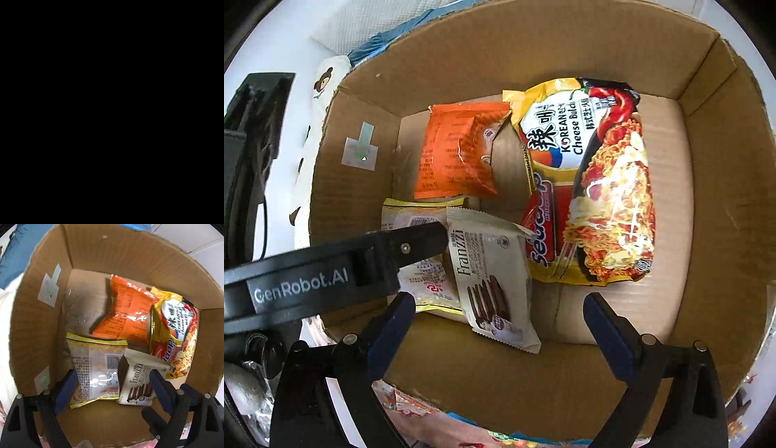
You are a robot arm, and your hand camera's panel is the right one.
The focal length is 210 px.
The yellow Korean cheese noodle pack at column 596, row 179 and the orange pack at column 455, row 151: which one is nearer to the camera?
the yellow Korean cheese noodle pack
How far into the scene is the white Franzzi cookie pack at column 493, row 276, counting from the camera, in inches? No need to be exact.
6 inches
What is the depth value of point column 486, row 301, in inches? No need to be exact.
6 inches
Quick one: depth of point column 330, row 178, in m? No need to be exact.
0.16 meters
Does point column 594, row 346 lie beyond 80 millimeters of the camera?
yes
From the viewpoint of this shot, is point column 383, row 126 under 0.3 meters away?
yes
